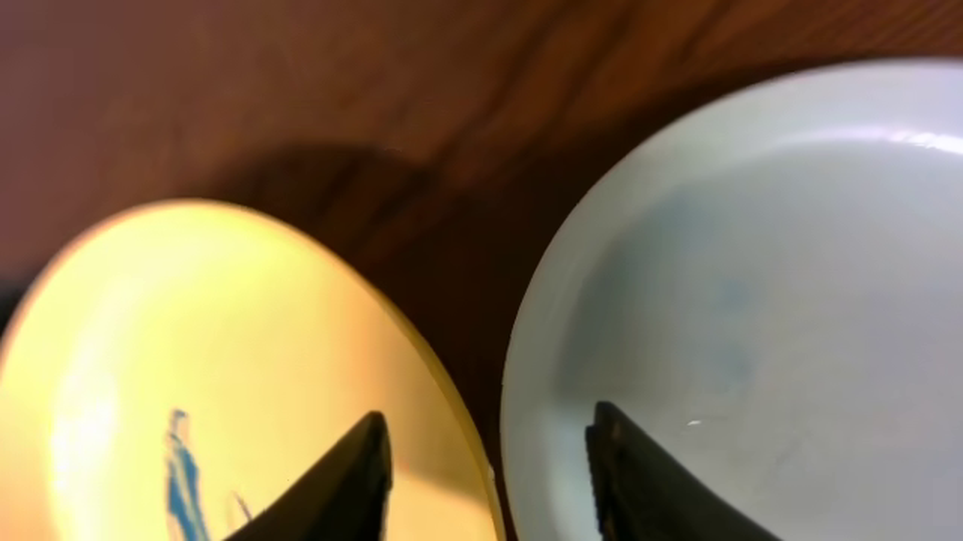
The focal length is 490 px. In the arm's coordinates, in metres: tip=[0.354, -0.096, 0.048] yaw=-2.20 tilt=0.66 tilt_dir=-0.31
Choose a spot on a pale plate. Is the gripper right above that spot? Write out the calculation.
Pale plate: pixel (754, 286)
Where the gripper would land: (512, 423)
Error right in the picture ≈ 0.068 m
Error up in the picture ≈ 0.038 m
Picture right, in the arm's axes = (cos(yaw), sin(yaw)) = (cos(-2.20), sin(-2.20)) = (-0.589, -0.808)
Picture up, in the arm's axes = (-sin(yaw), cos(yaw)) = (0.808, -0.589)
Move = error right × picture right + error up × picture up = 0.068 × (-0.589, -0.808) + 0.038 × (0.808, -0.589) = (-0.009, -0.077) m
Goal = tip + move = (0.354, -0.096) + (-0.009, -0.077) = (0.345, -0.173) m
Distance to move = √((-0.009)² + (-0.077)²) = 0.078 m
Lined up (within 0.02 m)? 0.078 ≥ 0.02, so no
